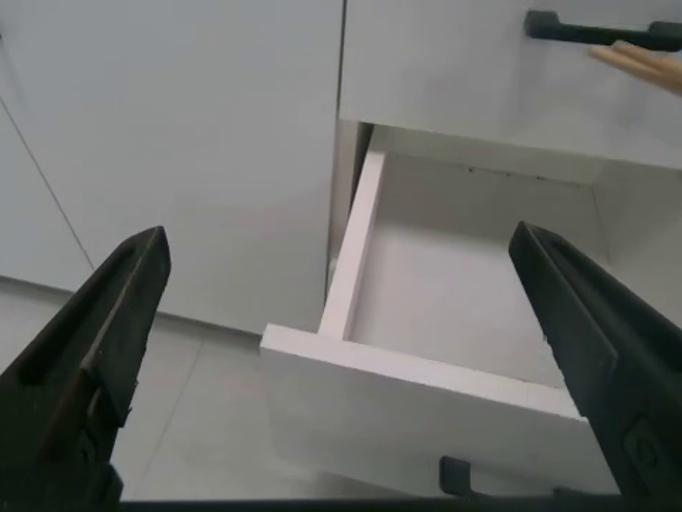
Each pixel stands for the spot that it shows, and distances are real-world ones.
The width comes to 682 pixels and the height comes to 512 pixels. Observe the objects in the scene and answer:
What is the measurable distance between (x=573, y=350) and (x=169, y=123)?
44.9 centimetres

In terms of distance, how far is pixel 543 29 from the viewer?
1.068ft

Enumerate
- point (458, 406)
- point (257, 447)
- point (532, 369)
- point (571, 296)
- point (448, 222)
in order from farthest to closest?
1. point (257, 447)
2. point (448, 222)
3. point (532, 369)
4. point (458, 406)
5. point (571, 296)

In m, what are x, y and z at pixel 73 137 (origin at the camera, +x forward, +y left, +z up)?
(0.497, 0.301, 0.133)

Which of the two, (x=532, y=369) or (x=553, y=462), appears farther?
(x=532, y=369)

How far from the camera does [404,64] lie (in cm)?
37.7

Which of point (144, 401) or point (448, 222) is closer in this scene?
point (448, 222)

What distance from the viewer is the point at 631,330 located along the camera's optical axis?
9.3 cm

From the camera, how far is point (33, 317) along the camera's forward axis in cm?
83.7

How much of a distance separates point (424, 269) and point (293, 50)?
275mm

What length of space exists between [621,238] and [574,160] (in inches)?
5.00

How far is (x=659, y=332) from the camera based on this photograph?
0.090 m

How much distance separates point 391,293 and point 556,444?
0.249 m

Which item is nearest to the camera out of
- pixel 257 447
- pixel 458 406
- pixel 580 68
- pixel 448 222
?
pixel 458 406

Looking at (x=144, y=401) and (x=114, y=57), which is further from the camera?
(x=144, y=401)

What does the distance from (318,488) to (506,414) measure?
0.505 m

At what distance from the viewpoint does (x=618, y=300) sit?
0.321 feet

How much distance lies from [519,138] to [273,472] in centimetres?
57.3

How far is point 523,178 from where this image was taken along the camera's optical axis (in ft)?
2.121

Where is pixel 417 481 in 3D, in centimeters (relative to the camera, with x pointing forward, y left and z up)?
(38.3, -6.1, -18.5)

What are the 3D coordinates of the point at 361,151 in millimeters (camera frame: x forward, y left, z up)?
(472, -18, 105)

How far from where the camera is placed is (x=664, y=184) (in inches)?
18.94

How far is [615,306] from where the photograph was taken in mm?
98
